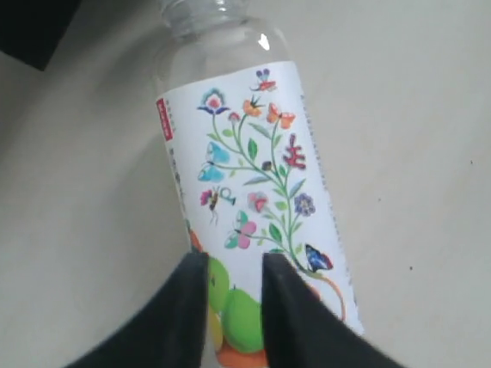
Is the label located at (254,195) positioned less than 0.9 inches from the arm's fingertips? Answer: No.
